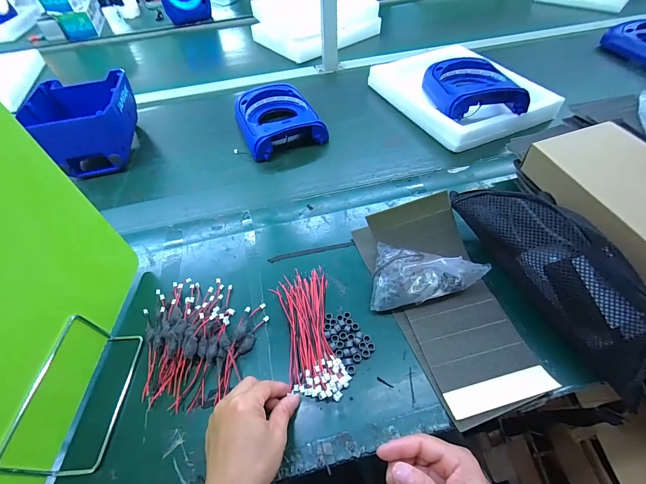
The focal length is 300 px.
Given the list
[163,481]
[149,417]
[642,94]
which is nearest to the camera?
[163,481]

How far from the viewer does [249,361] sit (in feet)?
1.25

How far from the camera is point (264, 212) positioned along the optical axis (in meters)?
0.55

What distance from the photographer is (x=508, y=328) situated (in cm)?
37.5

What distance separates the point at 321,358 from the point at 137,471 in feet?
0.72

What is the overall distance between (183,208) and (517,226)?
544 millimetres

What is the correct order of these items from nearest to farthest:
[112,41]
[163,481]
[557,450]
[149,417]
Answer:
[163,481] < [149,417] < [557,450] < [112,41]

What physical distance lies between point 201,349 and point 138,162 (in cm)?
48.7

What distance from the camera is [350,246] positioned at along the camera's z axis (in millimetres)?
484

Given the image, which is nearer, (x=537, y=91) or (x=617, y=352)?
(x=617, y=352)

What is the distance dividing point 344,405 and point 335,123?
59.6cm

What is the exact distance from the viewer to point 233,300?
1.426 ft

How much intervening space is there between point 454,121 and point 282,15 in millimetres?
718

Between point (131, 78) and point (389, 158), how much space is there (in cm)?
117.8

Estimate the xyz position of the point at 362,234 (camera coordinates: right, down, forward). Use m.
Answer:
(0.064, -0.013, 0.488)

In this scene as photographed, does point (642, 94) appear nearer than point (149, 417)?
No

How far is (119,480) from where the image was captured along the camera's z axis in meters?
0.31

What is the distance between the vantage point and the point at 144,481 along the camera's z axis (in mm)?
309

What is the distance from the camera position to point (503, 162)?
0.58 m

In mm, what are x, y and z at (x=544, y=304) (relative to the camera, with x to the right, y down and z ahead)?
(272, 77, 371)

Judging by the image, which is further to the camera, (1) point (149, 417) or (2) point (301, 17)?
(2) point (301, 17)

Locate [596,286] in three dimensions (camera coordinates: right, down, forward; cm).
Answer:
(29.1, 4.7, 32.2)

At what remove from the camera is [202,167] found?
650mm
